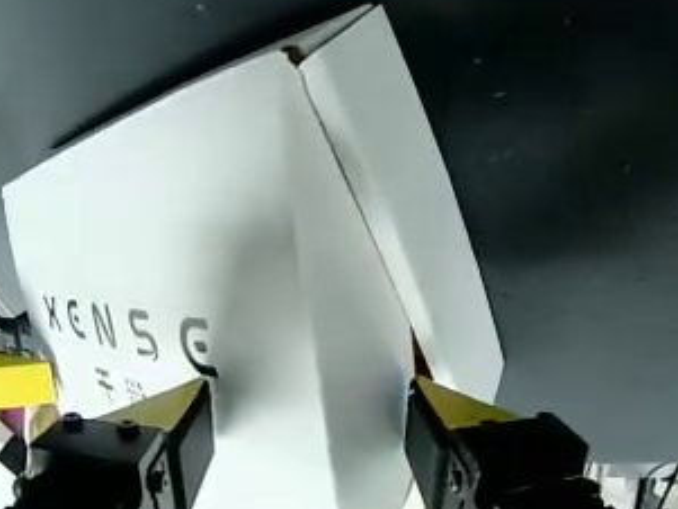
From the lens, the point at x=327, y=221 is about 9.7 cm away.
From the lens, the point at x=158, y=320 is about 12.6 cm away.
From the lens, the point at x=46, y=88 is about 18.5 cm away.
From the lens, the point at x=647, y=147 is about 9.8 cm away.
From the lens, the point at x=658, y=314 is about 12.8 cm away.
